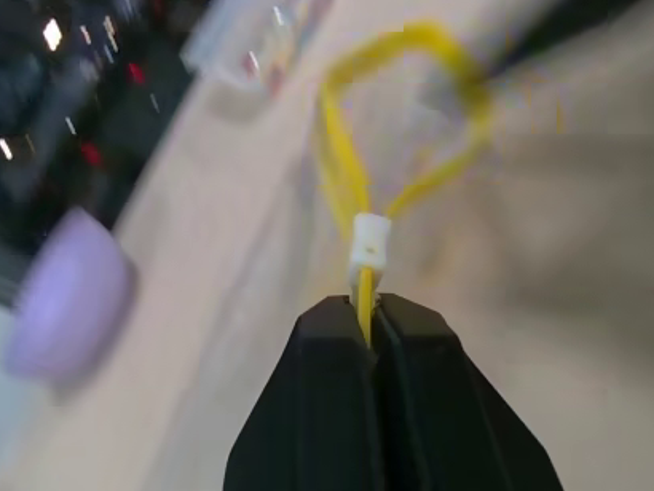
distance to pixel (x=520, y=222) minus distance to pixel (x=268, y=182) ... -7 inches.
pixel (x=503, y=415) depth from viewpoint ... 3 inches.
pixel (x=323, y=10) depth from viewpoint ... 17 inches.
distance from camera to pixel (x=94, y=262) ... 17 inches.
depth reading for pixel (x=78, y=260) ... 17 inches.
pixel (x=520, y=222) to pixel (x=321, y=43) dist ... 10 inches.
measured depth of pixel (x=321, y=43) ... 16 inches.
